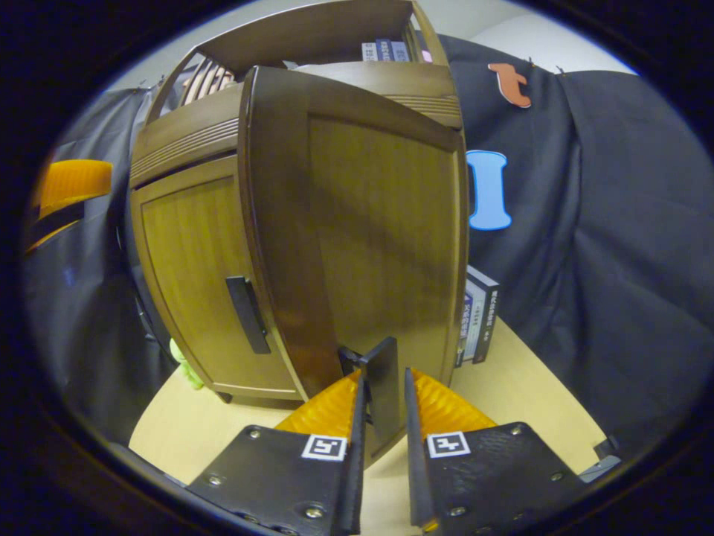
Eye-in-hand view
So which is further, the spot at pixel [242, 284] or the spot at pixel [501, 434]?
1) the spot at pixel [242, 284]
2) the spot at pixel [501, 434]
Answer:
1) the spot at pixel [242, 284]
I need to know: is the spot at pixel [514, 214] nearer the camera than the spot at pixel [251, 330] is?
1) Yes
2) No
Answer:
2) No
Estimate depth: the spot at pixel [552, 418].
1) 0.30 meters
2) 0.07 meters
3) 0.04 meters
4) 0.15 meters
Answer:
1) 0.30 meters
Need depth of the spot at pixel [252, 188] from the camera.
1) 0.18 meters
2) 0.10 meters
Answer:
2) 0.10 meters
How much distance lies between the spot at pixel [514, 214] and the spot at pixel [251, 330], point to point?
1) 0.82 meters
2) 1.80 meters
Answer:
1) 0.82 meters
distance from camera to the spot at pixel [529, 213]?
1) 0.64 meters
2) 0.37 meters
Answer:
1) 0.64 meters
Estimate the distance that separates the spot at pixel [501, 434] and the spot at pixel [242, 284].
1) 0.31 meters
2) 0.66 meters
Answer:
1) 0.31 meters
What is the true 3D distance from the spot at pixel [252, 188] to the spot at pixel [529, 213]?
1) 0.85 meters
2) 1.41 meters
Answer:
1) 0.85 meters
